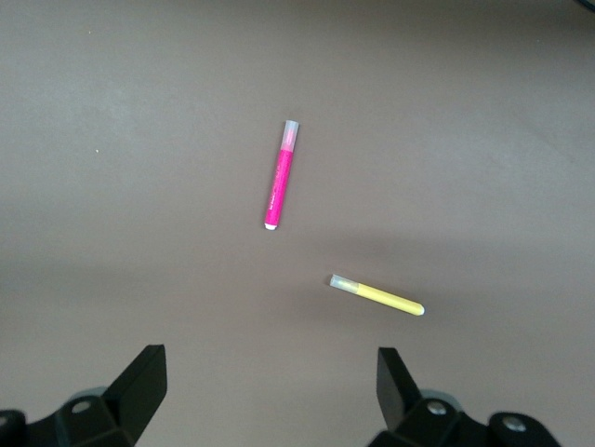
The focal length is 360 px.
left or right the yellow pen near (341, 283): right
the magenta-pink pen near (285, 153) height off gripper centerline, wrist view: 11.4 cm up
